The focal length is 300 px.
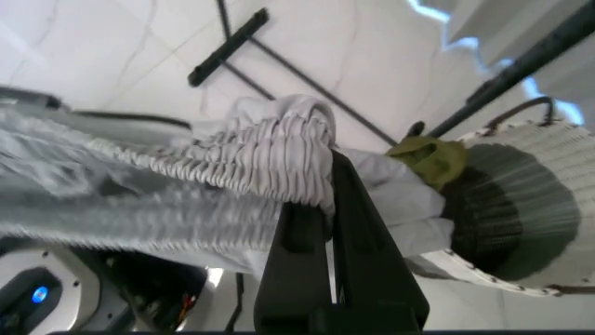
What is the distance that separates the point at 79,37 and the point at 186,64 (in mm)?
398

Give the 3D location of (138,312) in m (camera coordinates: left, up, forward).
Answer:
(0.220, -0.203, 0.418)

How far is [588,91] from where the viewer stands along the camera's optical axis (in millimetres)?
1023

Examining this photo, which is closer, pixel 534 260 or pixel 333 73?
pixel 534 260

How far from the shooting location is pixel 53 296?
1.313ft

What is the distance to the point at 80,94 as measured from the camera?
101.4 cm

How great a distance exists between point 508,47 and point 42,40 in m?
1.647

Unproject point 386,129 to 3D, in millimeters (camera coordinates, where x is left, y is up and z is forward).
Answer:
(-323, 135, 1071)

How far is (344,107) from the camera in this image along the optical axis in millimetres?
1076

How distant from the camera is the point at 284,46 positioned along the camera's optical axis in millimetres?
1133

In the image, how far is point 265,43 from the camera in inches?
44.52

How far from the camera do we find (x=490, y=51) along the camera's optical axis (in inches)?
43.66

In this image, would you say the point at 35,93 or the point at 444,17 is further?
the point at 444,17

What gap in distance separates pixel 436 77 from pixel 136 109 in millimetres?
1103

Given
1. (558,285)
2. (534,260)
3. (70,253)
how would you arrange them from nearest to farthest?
(70,253) → (558,285) → (534,260)

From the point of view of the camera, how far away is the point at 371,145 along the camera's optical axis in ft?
3.436

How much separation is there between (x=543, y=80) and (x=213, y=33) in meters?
1.233

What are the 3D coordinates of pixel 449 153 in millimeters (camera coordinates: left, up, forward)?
(-261, 25, 506)

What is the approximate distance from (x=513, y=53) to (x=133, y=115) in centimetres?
135.3

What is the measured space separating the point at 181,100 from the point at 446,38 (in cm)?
104.2

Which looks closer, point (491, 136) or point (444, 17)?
point (491, 136)

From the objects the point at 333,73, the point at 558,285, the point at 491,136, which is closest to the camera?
the point at 558,285

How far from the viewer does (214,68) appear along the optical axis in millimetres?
1069
